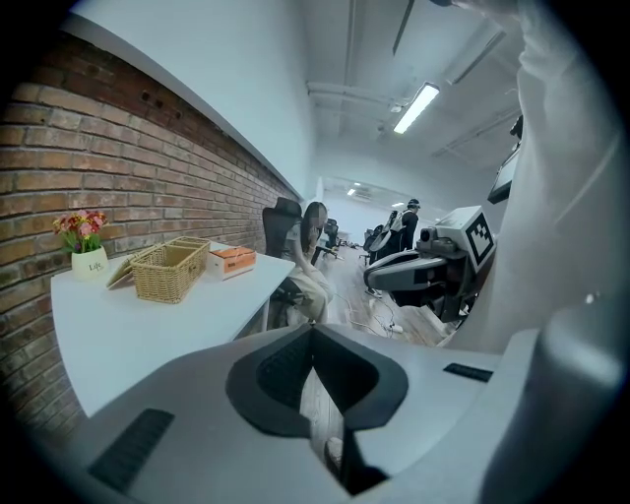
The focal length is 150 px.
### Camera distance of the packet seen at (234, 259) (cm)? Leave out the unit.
44.6

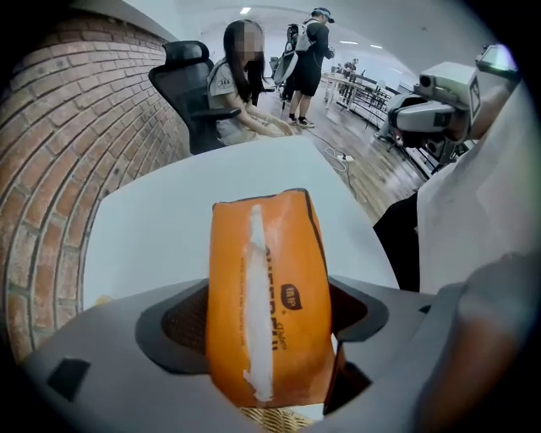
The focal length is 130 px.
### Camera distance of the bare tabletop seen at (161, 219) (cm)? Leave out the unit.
17.1

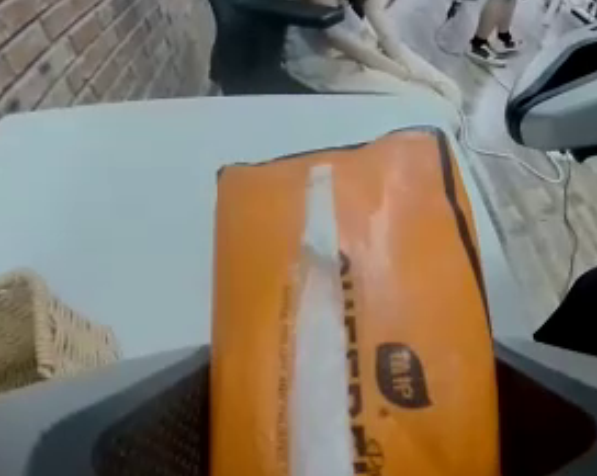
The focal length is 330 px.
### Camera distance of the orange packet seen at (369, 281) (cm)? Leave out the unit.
8.0

